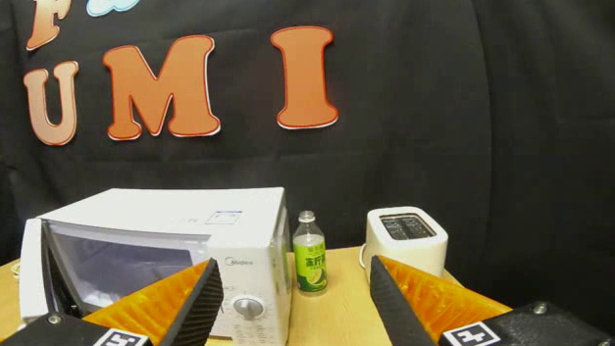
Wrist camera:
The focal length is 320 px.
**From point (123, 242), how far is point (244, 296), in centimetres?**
20.3

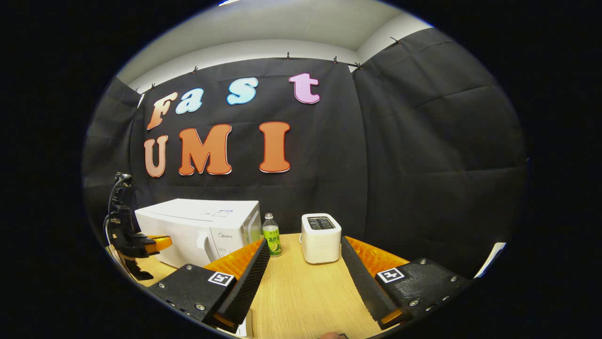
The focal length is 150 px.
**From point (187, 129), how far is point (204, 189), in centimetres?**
43.4

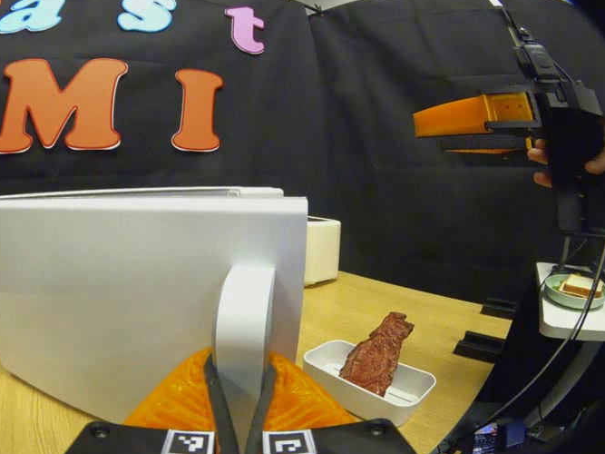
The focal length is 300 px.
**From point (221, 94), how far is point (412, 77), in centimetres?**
82.2

